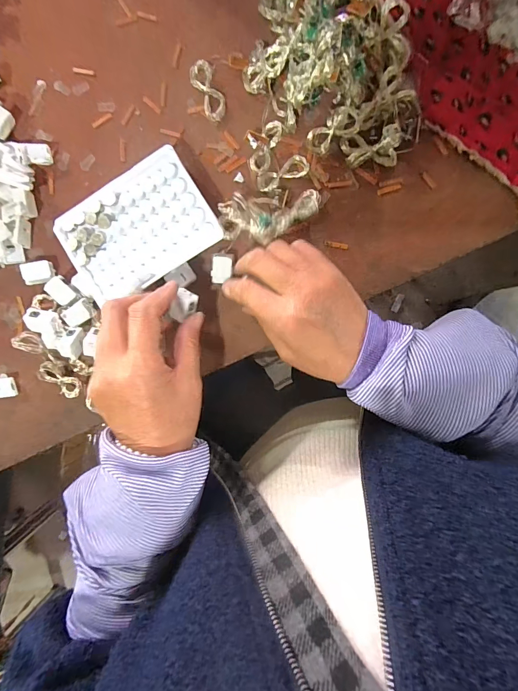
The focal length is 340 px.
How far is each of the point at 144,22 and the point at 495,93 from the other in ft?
1.136

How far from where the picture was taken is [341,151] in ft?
1.066

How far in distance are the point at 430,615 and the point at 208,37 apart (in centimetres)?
48.8

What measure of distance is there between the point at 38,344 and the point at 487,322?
0.411 meters

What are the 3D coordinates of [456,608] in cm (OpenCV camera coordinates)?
(9.8, 13.0, 16.8)

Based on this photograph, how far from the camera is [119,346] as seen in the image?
252 mm

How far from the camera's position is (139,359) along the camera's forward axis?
24.3 cm

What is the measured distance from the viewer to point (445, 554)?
18.7 centimetres

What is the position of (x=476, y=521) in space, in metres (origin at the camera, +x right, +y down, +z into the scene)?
(0.122, 0.098, 0.190)

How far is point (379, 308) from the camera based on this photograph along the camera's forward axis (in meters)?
1.063

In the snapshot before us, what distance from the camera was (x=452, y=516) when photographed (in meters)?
0.199

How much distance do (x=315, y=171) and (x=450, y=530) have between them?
310 millimetres

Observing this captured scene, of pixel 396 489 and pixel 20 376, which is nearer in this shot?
pixel 396 489

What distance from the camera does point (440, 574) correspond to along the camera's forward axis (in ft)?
0.595

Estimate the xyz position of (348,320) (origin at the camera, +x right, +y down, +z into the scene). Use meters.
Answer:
(0.069, -0.020, 0.265)

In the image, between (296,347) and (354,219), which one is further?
(354,219)

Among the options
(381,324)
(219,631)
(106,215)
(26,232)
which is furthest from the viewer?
(26,232)

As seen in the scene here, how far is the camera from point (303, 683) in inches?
6.55

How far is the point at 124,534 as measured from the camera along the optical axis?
0.257 metres

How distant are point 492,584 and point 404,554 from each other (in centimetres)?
4.2

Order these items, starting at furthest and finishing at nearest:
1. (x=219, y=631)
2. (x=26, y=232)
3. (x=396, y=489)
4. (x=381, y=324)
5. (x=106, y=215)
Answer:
(x=26, y=232) → (x=106, y=215) → (x=381, y=324) → (x=396, y=489) → (x=219, y=631)

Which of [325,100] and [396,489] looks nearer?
[396,489]

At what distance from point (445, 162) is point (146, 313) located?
306 millimetres
